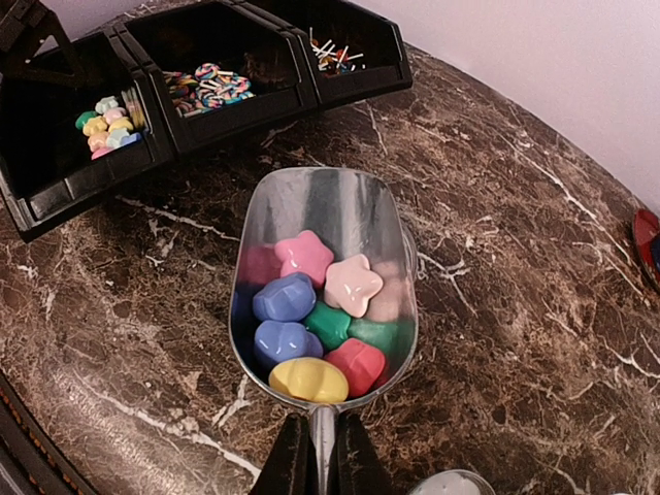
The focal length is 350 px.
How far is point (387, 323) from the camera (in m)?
0.122
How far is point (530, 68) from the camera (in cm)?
45.2
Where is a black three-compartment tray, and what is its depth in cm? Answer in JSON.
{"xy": [258, 38], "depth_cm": 27.7}
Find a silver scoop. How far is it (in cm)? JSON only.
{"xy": [344, 205], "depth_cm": 15.3}
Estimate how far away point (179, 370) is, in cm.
24.5
